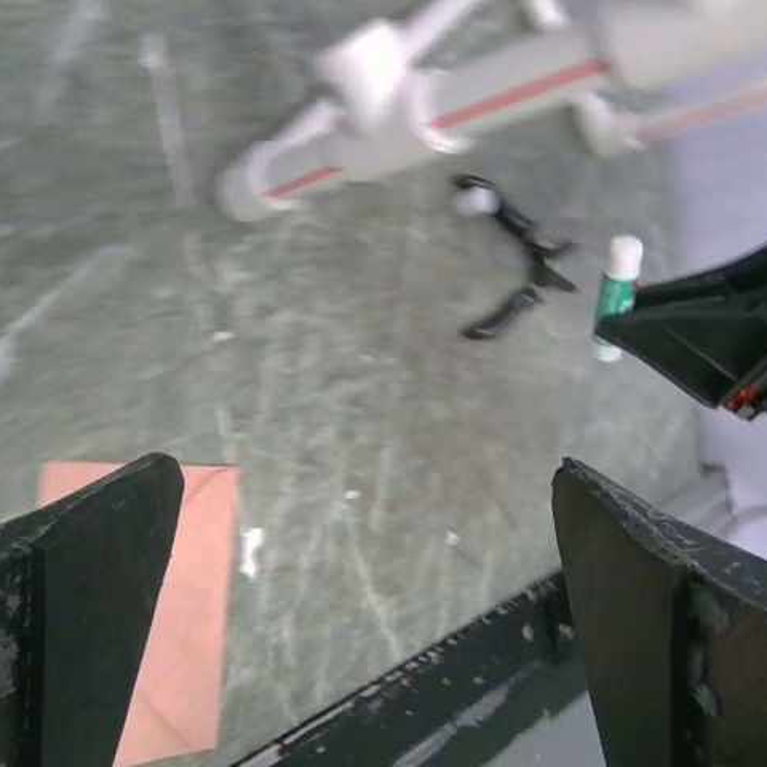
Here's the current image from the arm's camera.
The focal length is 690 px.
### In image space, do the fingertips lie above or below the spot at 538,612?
above

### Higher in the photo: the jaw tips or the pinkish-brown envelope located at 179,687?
the jaw tips

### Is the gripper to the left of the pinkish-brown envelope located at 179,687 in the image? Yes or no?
no

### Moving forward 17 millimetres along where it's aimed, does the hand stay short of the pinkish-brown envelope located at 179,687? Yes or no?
yes

